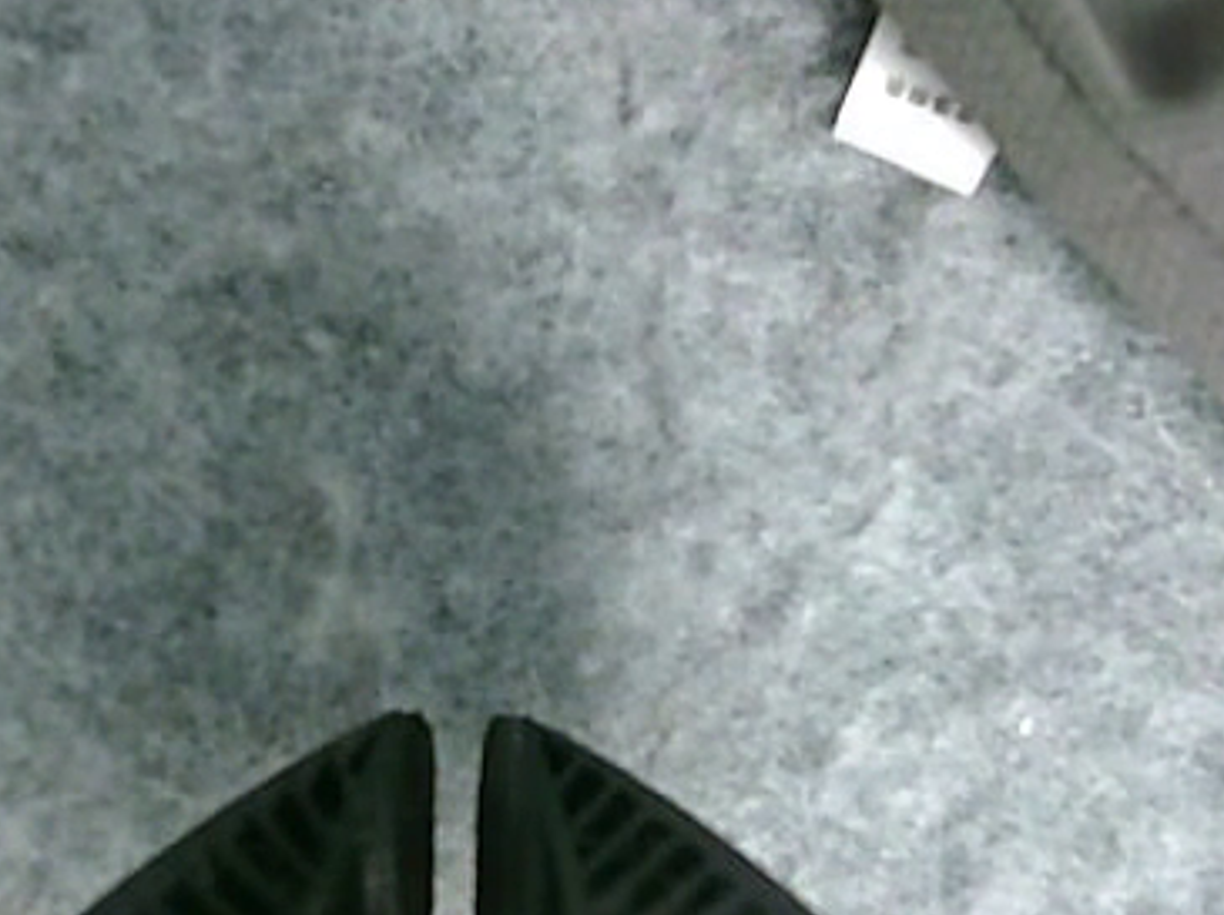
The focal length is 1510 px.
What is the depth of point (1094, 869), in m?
0.137
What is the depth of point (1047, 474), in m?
0.138
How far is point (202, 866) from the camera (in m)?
0.098
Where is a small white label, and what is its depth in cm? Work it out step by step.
Pixel: (910, 108)
Edge pixels: (853, 75), (993, 141)
Apparent span = √((993 - 853)² + (141 - 75)²) = 155 px
Actual span ≈ 1.4 cm
Depth = focal length · actual span / apparent span = 1510 · 1.4 / 155 = 13.6 cm
